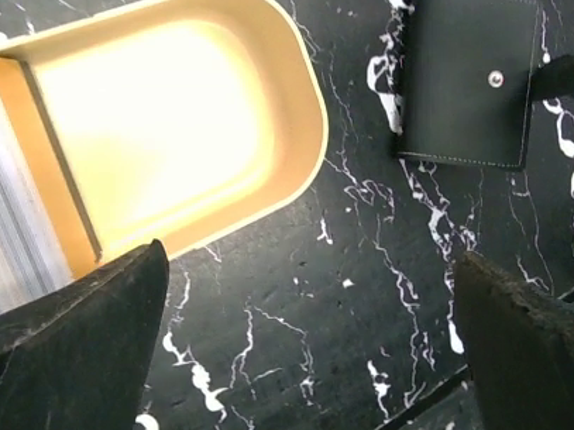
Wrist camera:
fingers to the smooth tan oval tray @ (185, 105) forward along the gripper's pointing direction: 12.0 cm
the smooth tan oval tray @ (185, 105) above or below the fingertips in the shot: above
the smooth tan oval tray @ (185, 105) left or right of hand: left
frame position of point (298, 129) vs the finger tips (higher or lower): higher
